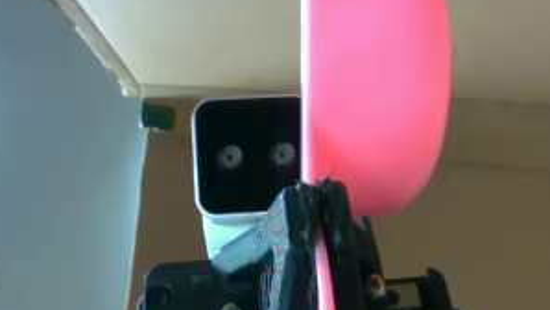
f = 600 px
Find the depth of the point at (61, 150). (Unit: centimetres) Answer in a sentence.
The camera sees the point at (61, 150) at a depth of 223.3 centimetres.
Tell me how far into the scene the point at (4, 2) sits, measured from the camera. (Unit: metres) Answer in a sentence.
Along the camera's viewing axis, the point at (4, 2) is 2.373 metres out.
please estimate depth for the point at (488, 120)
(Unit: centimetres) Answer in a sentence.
The depth of the point at (488, 120) is 95.0 centimetres.
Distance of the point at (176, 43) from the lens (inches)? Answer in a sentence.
The range from the camera to the point at (176, 43) is 34.6 inches.
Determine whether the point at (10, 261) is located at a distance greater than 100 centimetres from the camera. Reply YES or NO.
YES
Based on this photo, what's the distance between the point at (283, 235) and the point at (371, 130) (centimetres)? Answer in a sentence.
distance from the point at (283, 235) to the point at (371, 130) is roughly 2.8 centimetres
